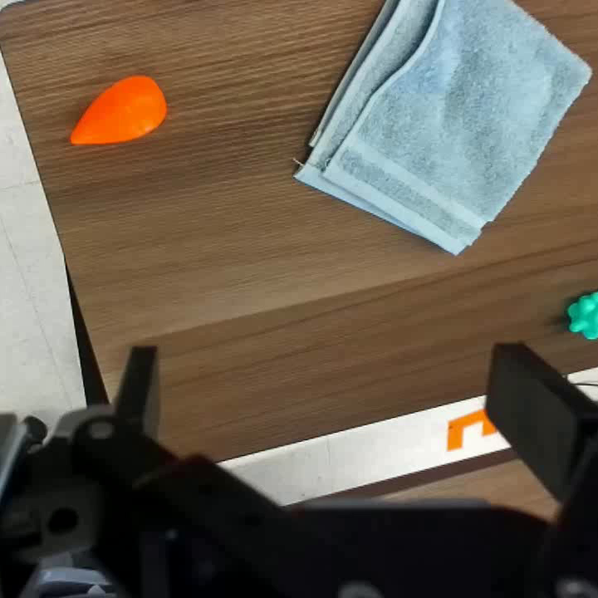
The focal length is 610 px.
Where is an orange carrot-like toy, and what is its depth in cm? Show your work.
Position in the image: (123, 115)
Edge pixels: (72, 133), (162, 94)
Apparent span = √((162 − 72)² + (133 − 94)²) = 98 px
True span ≈ 7.1 cm
Distance from the camera = focal length × true span ÷ apparent span = 610 × 7.1 ÷ 98 = 44.2 cm
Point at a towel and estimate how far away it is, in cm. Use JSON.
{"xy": [467, 81], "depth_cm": 47.2}
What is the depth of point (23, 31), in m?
0.407
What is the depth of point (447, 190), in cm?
51.7
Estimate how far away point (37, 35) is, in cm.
40.9
